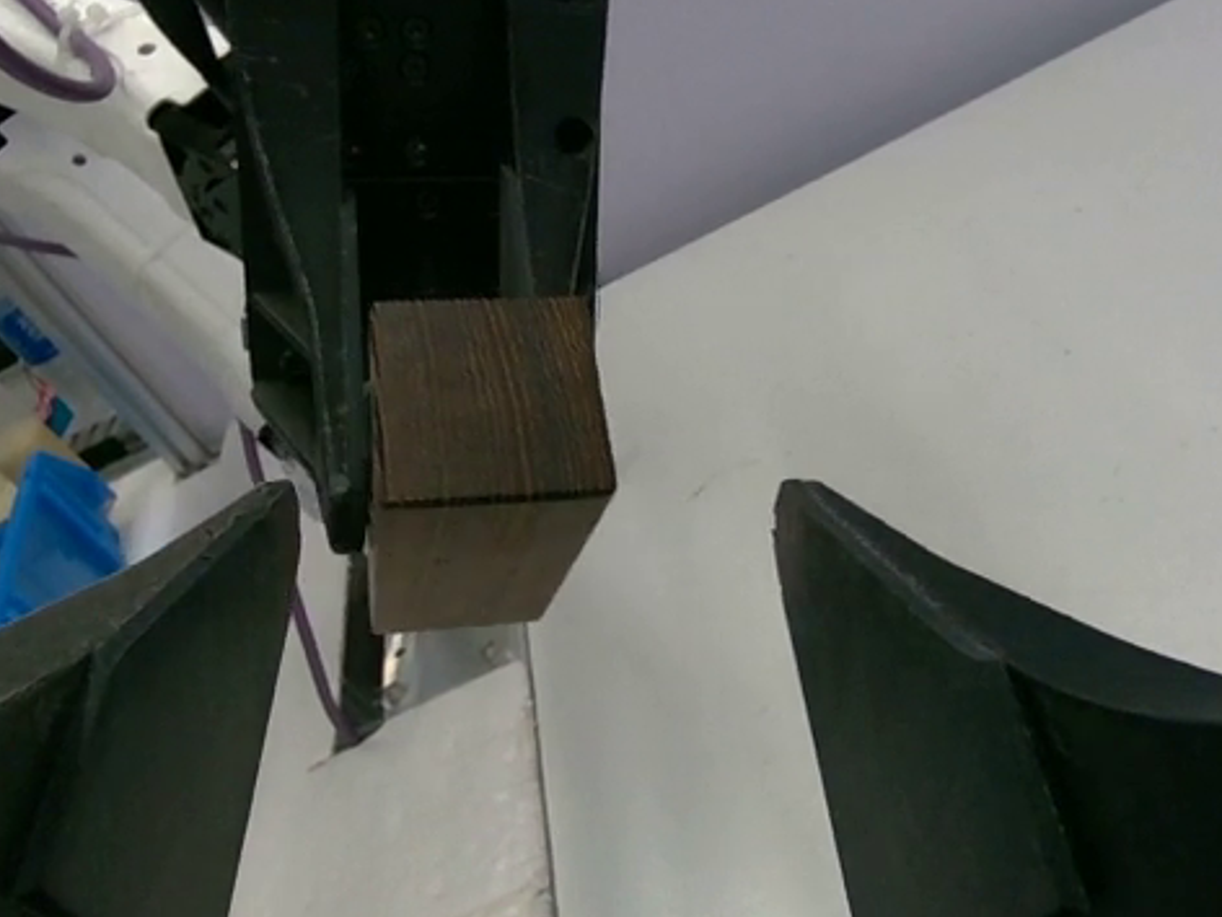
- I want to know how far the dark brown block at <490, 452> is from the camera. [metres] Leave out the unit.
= 0.13
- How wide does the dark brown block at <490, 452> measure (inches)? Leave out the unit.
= 1
